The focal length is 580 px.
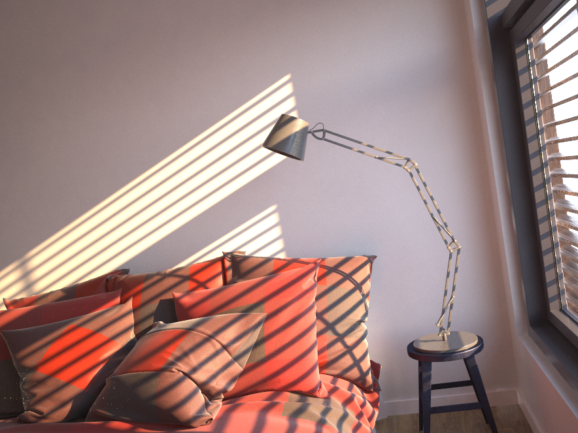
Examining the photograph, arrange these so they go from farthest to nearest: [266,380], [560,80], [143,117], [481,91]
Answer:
[143,117]
[481,91]
[266,380]
[560,80]

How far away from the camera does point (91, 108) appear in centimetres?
323

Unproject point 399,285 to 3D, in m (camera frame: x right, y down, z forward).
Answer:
(0.58, 0.36, 3.01)

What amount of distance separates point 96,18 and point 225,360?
6.70 ft

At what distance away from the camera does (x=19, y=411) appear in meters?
2.55

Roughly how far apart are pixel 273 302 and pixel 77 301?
1.08m

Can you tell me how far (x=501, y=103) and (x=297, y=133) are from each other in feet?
3.04

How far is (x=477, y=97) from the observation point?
2859 millimetres

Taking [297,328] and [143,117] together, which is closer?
[297,328]

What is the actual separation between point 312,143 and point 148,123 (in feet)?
2.99

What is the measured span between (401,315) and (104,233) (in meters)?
1.71

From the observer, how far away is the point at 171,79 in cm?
314

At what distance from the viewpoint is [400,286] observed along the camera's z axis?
301 centimetres

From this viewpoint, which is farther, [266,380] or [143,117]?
[143,117]

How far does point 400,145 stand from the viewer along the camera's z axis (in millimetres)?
2952

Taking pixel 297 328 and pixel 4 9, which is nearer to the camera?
pixel 297 328

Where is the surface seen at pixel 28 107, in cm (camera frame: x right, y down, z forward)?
(-148, -62, 330)

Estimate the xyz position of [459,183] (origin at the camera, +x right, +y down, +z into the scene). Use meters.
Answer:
(0.85, -0.16, 2.92)

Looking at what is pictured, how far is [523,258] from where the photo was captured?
2649mm

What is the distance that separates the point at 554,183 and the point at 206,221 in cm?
172

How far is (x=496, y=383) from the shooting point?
2.96m

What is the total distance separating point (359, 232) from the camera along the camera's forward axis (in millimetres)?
3023

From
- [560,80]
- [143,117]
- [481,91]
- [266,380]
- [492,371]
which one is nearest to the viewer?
[560,80]
